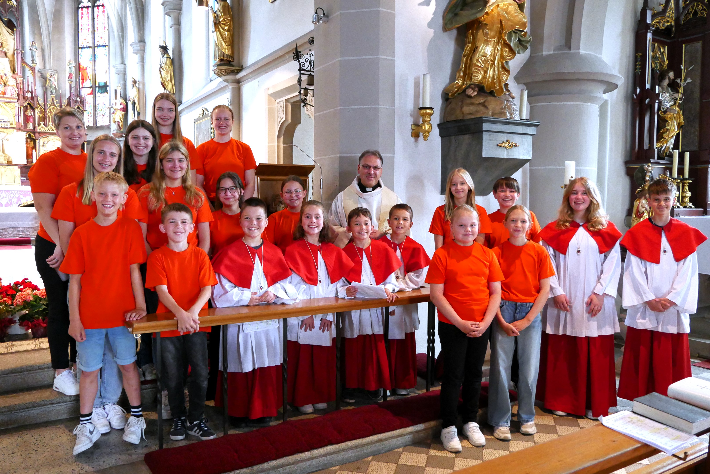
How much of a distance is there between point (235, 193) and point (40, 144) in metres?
12.0

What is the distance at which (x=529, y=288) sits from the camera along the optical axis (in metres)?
3.13

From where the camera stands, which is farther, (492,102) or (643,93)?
(643,93)

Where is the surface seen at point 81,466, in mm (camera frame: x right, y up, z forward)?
(-1341, -1124, 2602)

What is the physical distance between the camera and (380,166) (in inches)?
154

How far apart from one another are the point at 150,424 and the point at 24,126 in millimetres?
12405

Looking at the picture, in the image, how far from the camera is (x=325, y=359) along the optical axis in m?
3.40

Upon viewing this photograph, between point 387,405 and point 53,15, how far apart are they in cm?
1774

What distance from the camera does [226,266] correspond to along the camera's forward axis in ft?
10.2

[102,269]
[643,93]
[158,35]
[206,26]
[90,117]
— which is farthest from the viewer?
[90,117]

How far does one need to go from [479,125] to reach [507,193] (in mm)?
1232

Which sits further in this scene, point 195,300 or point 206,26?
point 206,26

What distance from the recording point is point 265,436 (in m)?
2.80

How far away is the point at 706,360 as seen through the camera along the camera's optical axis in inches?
196

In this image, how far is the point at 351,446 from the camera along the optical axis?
2824 mm

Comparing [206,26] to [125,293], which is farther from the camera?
[206,26]

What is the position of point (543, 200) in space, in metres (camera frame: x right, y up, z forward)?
(2.02, 0.40, 5.70)

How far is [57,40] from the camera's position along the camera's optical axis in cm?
1614

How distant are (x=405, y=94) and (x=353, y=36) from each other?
678 mm

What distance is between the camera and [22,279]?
526 centimetres

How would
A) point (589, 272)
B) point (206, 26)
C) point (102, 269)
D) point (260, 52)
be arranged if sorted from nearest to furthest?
point (102, 269) → point (589, 272) → point (260, 52) → point (206, 26)

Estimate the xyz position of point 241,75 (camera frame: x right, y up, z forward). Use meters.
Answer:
(-1.79, 2.54, 8.38)

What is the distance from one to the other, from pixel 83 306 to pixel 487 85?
374 centimetres
